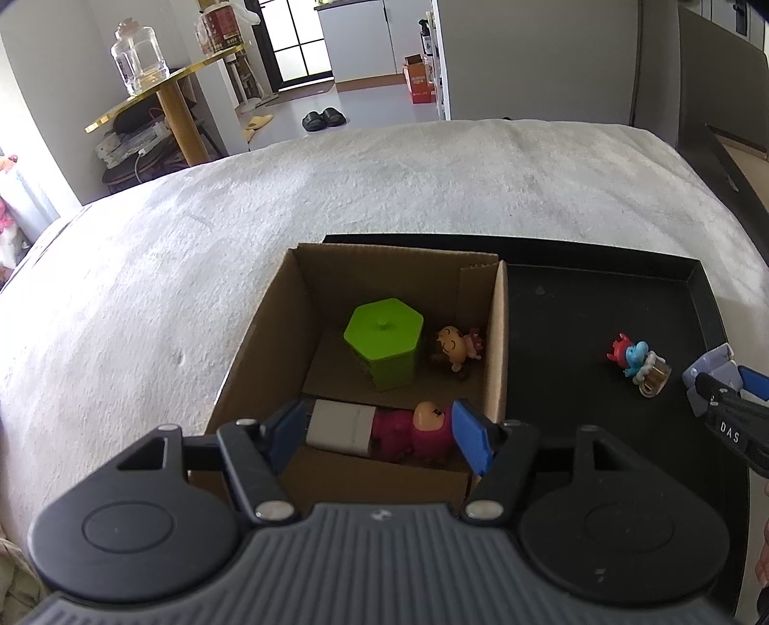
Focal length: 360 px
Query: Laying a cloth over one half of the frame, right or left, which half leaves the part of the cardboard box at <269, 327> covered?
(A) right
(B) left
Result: (B) left
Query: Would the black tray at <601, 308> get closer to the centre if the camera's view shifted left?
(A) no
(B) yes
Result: (A) no
